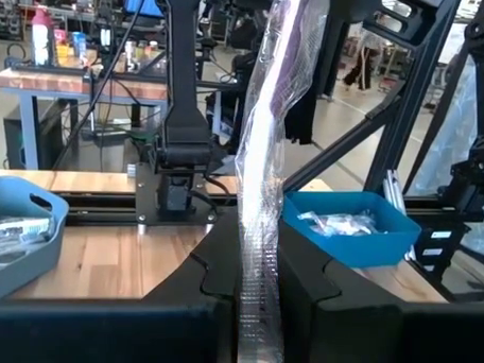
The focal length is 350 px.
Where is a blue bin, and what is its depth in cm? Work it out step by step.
Pixel: (378, 249)
Opposite edges: (310, 192), (401, 259)
Apparent size = sqrt((401 - 310)**2 + (259 - 192)**2) = 113 px
Real size ~ 17.1 cm
Distance = focal length * real size / apparent size = 350 * 17.1 / 113 = 53.0 cm
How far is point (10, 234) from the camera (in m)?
0.413
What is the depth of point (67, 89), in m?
1.448
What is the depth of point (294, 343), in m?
0.070
